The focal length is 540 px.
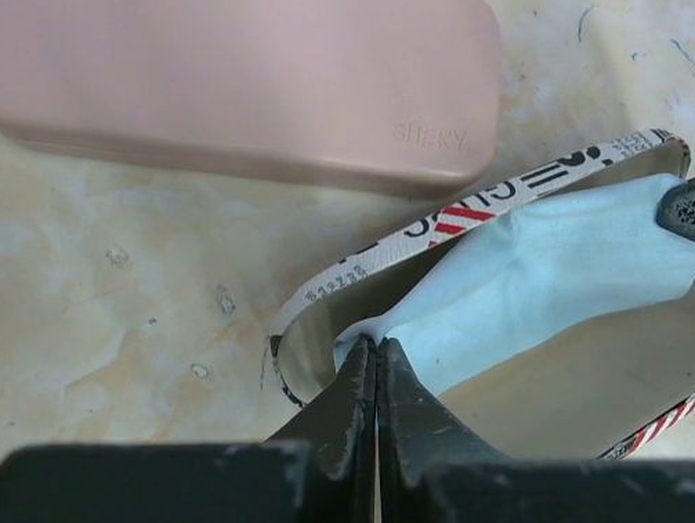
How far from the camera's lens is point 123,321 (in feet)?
0.60

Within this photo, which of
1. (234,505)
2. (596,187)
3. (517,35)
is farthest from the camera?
(517,35)

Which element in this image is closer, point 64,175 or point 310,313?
point 310,313

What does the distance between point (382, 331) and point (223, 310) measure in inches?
2.77

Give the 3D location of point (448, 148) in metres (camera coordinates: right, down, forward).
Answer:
(0.033, -0.037, 0.179)

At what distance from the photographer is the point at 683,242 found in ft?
0.57

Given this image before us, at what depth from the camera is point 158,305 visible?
18.6 centimetres

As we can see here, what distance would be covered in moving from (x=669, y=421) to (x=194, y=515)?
17.4cm

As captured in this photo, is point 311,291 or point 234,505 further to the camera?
point 311,291

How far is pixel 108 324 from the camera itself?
0.599 feet

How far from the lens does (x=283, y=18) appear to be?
0.17 metres

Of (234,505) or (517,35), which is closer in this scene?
(234,505)

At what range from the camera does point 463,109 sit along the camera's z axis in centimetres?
18.1

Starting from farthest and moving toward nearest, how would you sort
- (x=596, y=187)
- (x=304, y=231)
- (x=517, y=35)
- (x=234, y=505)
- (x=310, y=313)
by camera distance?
(x=517, y=35) → (x=304, y=231) → (x=596, y=187) → (x=310, y=313) → (x=234, y=505)

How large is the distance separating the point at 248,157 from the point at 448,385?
0.10 meters

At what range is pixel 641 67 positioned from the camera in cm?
23.1

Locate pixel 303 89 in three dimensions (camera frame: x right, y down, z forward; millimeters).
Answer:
(-14, -53, 170)

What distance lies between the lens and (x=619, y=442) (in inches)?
6.24

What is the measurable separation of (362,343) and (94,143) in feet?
0.34

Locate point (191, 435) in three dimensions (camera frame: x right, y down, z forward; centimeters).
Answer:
(-5.3, 5.9, 18.5)

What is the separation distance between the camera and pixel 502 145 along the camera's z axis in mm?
215

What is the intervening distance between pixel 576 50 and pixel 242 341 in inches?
7.12
